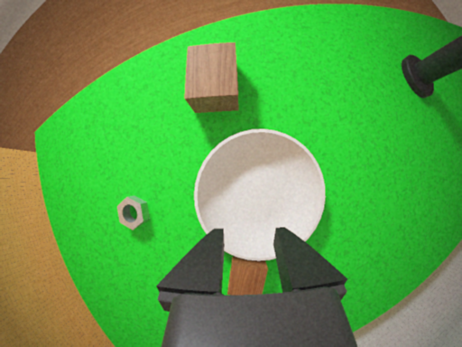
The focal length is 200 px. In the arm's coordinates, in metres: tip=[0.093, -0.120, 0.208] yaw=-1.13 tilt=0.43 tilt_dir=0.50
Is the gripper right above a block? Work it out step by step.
Block: at (246, 276)
Going straight down, the gripper lands at: (245, 210)
Offset right in the image ≈ 0.000 m
Offset up in the image ≈ -0.070 m
Image right, in the arm's axes = (cos(yaw), sin(yaw)) = (cos(-1.13), sin(-1.13)) = (0.427, -0.904)
Image up, in the arm's axes = (-sin(yaw), cos(yaw)) = (0.904, 0.427)
Move = offset right * image right + offset up * image up = 0.000 * (0.427, -0.904) + (-0.070) * (0.904, 0.427) = (-0.063, -0.030) m
New position = tip + move = (0.093, -0.120) + (-0.063, -0.030) = (0.030, -0.150) m
Distance to move = sqrt((-0.063)^2 + (-0.030)^2) = 0.070 m
Lined up (within 0.02 m)? 0.070 >= 0.02, so no
